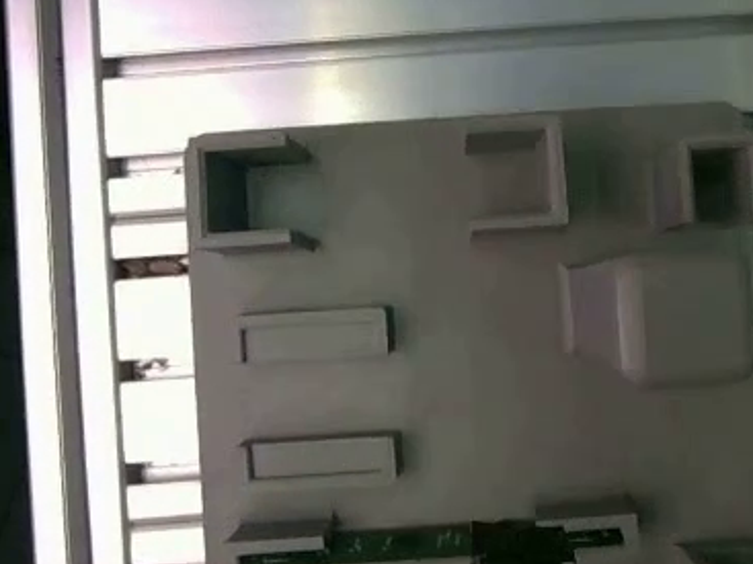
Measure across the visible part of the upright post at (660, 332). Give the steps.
True size: about 2.8 cm
Opposite edges: (654, 253), (664, 386)
Apparent size = sqrt((664 - 654)^2 + (386 - 253)^2) = 133 px
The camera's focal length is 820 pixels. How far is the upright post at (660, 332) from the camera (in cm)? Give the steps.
Distance = focal length * true size / apparent size = 820 * 2.8 / 133 = 17.3 cm
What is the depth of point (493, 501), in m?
0.307
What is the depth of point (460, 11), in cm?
32.1
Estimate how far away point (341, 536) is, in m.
0.301
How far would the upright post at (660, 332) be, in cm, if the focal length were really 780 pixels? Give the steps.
Distance = focal length * true size / apparent size = 780 * 2.8 / 133 = 16.4 cm
